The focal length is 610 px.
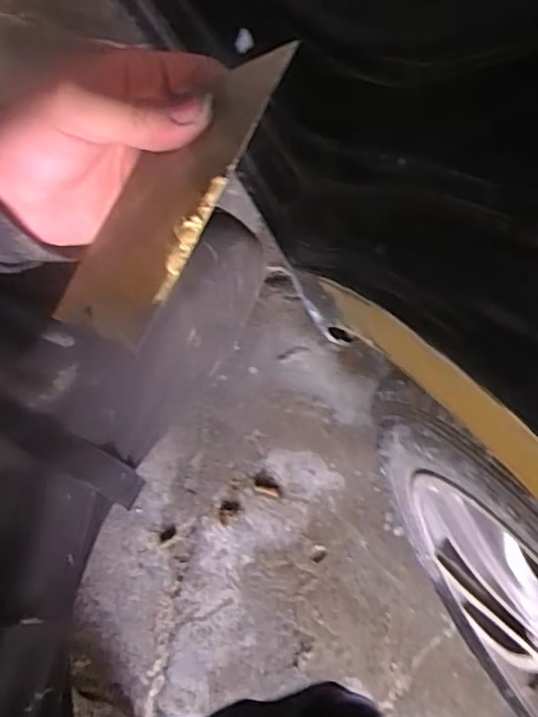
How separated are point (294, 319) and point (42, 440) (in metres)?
0.484

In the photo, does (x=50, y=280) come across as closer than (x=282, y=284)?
Yes

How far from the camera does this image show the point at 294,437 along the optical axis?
85.4 cm

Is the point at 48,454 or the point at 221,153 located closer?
the point at 221,153

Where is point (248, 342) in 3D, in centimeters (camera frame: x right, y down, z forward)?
(-3.0, -2.4, 89.6)

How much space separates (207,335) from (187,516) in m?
0.323

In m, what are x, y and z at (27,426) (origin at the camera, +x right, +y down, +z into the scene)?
(-0.193, 0.055, 0.489)

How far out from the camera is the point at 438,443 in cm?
41.9

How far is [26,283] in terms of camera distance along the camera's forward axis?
535 mm

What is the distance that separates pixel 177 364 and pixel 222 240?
142mm

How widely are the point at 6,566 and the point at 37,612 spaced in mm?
42

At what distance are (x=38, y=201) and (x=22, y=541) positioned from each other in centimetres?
28.3

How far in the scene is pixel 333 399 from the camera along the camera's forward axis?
2.835 feet

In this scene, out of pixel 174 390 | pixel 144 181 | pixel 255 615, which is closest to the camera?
pixel 144 181

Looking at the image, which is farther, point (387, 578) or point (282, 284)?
point (282, 284)

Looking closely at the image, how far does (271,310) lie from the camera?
0.905 meters

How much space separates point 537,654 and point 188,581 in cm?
44.6

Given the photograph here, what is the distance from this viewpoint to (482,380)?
230 millimetres

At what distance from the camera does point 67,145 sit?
11.03 inches

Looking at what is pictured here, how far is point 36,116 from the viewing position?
0.272 metres

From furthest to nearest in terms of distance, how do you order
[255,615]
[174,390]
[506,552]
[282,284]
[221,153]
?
[282,284] → [255,615] → [174,390] → [506,552] → [221,153]

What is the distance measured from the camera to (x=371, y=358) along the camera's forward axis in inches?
34.57

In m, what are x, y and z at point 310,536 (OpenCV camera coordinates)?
(0.058, 0.246, 0.830)
